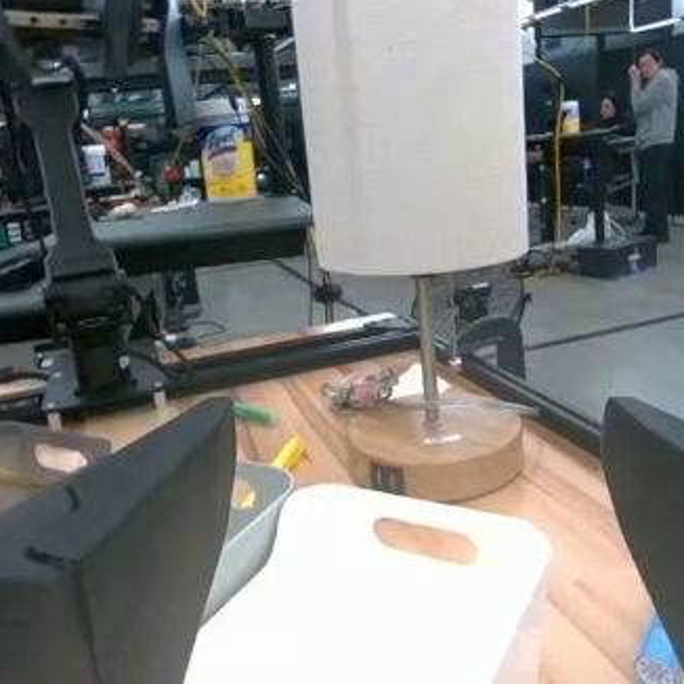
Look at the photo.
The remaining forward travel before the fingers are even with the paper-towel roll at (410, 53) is 33 centimeters.
